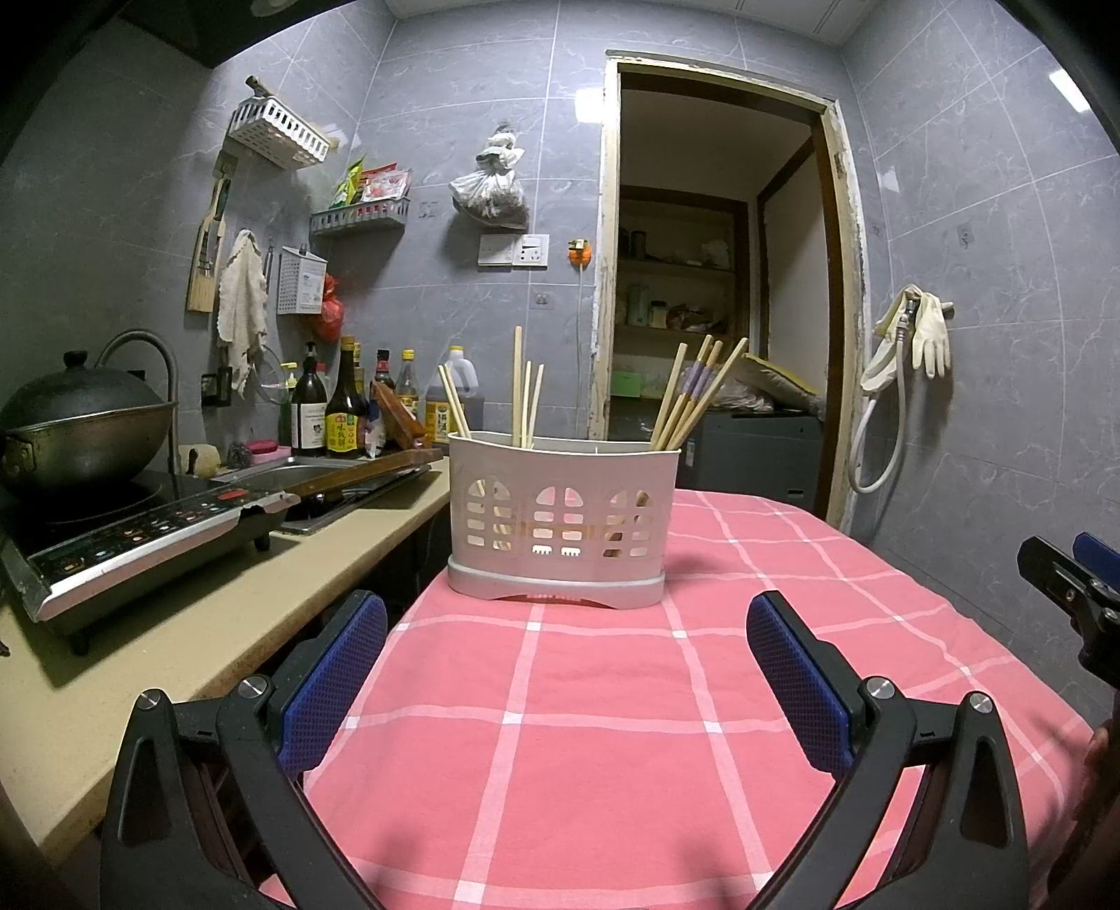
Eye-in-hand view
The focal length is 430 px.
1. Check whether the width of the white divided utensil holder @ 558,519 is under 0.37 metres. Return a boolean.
true
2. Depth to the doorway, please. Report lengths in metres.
I'd estimate 1.926 metres.
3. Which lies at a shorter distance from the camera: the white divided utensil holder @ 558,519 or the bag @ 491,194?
The white divided utensil holder, it seems.
